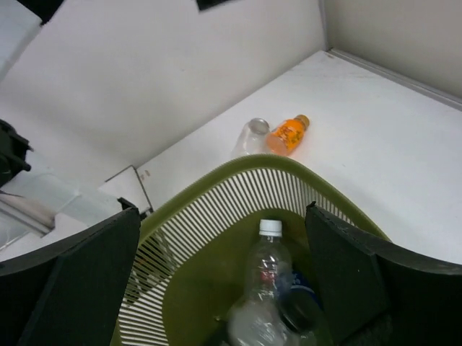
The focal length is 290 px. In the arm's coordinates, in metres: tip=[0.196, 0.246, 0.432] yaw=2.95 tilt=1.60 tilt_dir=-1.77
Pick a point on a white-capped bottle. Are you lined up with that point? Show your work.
White-capped bottle: at (268, 263)
Going straight down, the gripper lands at: (297, 333)
Gap right in the picture ≈ -0.020 m
Gap up in the picture ≈ 0.079 m
Picture right, in the arm's axes = (cos(yaw), sin(yaw)) = (cos(2.95), sin(2.95)) = (-0.982, 0.190)
Picture up, in the arm's axes = (-sin(yaw), cos(yaw)) = (-0.190, -0.982)
Move = gap right × picture right + gap up × picture up = -0.020 × (-0.982, 0.190) + 0.079 × (-0.190, -0.982) = (0.005, -0.081) m
Target = tip + move = (0.196, 0.246) + (0.005, -0.081) = (0.201, 0.165) m
Length of the move = √(0.005² + (-0.081)²) = 0.081 m
Lined up (within 0.02 m)? 0.081 ≥ 0.02, so no
